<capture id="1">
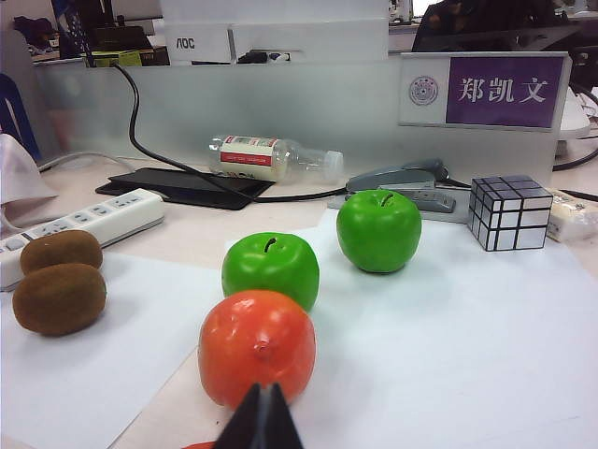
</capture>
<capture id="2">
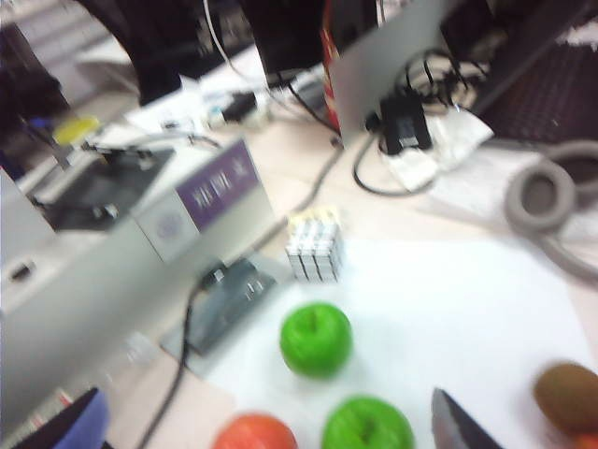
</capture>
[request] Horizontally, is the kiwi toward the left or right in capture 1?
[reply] Left
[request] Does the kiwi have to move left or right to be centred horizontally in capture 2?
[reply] Left
